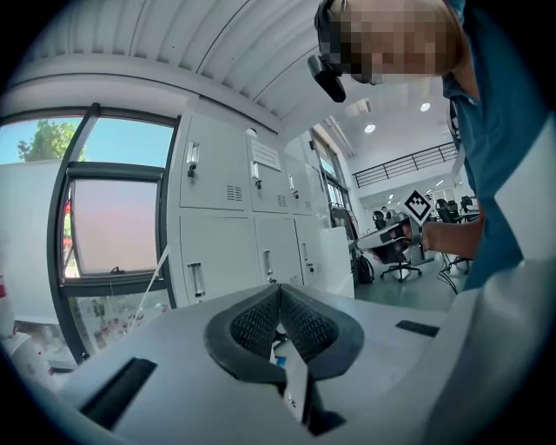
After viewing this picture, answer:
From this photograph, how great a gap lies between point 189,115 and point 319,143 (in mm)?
4985

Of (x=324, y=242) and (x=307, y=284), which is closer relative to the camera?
(x=307, y=284)

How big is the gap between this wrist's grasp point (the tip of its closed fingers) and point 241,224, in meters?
0.451

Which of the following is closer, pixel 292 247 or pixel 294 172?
pixel 292 247

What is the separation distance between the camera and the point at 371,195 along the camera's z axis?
574.6 centimetres

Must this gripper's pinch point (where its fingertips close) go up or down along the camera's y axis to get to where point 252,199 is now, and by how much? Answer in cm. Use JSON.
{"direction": "up", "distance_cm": 15.3}

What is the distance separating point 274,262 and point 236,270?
200 mm

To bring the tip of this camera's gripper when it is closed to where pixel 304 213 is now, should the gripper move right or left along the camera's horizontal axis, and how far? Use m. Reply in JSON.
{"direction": "right", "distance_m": 0.175}

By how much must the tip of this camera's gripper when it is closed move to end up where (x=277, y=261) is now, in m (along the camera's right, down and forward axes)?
(-0.012, 0.147, 0.523)

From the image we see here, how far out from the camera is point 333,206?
2.651 metres

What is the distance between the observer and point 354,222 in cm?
255.2

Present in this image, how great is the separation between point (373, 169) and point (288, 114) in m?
6.169

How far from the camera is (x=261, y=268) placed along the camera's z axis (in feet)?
1.826

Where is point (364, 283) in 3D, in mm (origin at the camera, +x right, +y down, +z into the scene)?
(1509, 1108, 1928)

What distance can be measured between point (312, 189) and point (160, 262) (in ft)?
4.002

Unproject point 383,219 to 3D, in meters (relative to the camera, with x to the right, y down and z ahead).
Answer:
(1.766, -0.022, 1.857)

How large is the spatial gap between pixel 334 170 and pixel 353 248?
12.847ft

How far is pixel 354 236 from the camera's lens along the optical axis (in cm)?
237.4

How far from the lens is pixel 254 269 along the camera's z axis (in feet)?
1.744

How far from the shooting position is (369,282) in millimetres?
1887

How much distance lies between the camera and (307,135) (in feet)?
9.009

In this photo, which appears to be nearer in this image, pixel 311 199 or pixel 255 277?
pixel 255 277

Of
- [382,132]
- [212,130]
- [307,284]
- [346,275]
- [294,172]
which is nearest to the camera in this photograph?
[212,130]

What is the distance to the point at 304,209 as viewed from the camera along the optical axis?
3.003ft

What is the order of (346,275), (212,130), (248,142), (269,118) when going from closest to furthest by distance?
(212,130)
(248,142)
(346,275)
(269,118)

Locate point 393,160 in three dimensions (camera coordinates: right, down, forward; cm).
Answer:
(558.7, -292.8, 477.8)

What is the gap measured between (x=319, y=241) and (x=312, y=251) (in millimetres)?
145
